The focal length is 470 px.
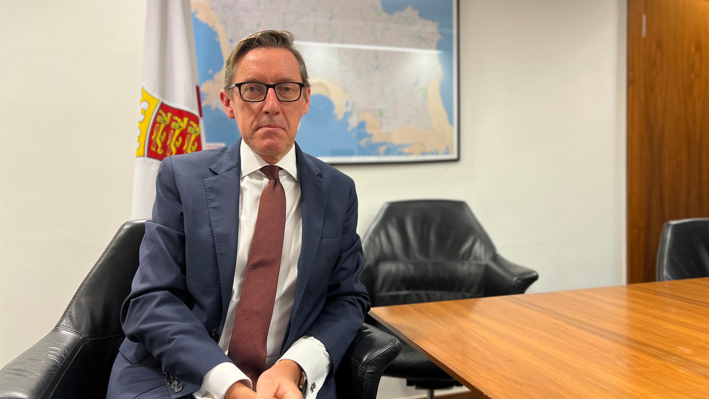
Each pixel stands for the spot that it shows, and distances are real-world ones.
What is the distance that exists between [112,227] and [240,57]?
1.56m

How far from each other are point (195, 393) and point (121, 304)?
46 cm

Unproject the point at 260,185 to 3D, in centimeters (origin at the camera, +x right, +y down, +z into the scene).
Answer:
(-28, -4, 140)

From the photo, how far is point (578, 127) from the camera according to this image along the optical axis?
3.25 m

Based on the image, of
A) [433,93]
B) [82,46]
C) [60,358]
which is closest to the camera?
[60,358]

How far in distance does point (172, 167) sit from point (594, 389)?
1.18 metres

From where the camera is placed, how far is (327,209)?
143 centimetres

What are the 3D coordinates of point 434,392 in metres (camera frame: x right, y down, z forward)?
(0.46, 1.11, 2.70)

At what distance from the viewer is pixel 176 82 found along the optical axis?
219 cm

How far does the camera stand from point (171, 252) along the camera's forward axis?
1.27 m

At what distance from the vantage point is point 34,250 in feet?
7.83

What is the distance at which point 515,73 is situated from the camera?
310 centimetres

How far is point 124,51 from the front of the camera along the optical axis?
2465mm

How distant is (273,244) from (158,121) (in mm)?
1166

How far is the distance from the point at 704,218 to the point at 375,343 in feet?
7.82

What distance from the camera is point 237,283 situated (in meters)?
1.32

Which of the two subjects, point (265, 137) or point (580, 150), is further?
point (580, 150)

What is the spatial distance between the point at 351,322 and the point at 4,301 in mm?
2033

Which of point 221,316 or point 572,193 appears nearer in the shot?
point 221,316

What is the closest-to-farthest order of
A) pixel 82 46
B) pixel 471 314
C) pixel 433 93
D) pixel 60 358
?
pixel 60 358, pixel 471 314, pixel 82 46, pixel 433 93

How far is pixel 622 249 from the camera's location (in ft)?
11.2

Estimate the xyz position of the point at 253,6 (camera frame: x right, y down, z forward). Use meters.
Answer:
(-0.56, -1.07, 2.60)
